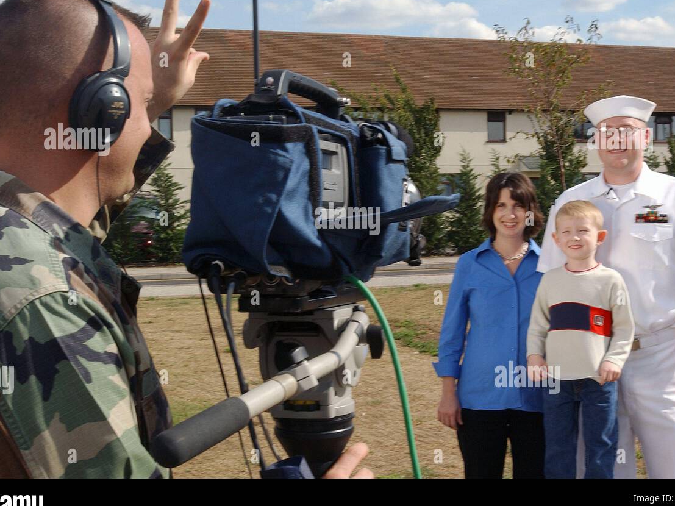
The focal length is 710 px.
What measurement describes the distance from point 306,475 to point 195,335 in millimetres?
7351

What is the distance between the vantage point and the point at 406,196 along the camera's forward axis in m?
1.94

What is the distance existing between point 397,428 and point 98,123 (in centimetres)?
426

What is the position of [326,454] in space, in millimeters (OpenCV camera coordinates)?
(-29, 537, 1907)

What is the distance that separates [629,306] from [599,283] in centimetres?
13

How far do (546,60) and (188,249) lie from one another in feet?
53.4

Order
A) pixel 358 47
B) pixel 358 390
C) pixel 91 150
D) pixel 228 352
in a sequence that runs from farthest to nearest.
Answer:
pixel 358 47
pixel 228 352
pixel 358 390
pixel 91 150

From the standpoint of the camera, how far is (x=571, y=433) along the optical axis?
2.69 meters

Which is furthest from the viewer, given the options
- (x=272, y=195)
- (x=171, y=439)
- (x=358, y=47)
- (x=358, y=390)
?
(x=358, y=47)

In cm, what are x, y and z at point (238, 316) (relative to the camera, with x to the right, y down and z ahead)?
(-130, 84, 939)

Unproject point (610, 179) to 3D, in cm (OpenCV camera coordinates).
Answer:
(110, -30, 286)

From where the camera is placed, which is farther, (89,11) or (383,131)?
(383,131)

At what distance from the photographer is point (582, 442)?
2.75 meters

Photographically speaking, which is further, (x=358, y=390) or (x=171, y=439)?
(x=358, y=390)

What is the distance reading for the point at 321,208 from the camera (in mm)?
1674

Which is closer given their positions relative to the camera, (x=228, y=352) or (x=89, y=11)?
(x=89, y=11)

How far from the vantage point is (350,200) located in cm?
184

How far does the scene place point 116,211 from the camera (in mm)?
2010

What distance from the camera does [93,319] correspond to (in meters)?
1.12

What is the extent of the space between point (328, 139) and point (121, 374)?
0.84m

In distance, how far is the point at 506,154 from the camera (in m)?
26.5

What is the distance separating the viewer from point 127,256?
16.6 meters

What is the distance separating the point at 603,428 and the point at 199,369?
4825 millimetres
